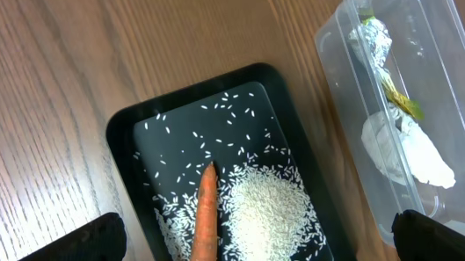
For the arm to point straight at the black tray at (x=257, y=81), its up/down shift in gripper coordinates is 0.029 m down.
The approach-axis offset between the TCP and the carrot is 0.130 m.
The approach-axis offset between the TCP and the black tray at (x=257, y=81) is 0.255 m.
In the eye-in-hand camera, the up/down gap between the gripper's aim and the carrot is 0.167 m down.
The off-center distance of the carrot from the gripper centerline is 0.053 m to the left.
